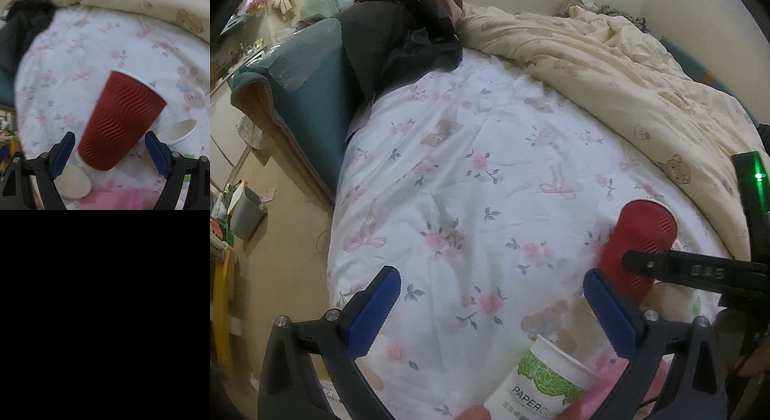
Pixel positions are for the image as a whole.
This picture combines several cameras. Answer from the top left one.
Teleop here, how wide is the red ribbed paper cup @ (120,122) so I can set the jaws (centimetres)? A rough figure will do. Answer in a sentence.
For the red ribbed paper cup @ (120,122), the width is 6cm.
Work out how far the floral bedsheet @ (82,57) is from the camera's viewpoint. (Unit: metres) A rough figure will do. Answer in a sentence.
In this image, the depth of the floral bedsheet @ (82,57) is roughly 0.22m.
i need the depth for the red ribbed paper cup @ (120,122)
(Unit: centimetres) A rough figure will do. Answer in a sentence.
The z-distance from the camera to the red ribbed paper cup @ (120,122) is 11cm.
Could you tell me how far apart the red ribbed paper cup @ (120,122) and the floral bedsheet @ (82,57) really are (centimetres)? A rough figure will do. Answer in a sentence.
The floral bedsheet @ (82,57) lies at a distance from the red ribbed paper cup @ (120,122) of about 18cm.
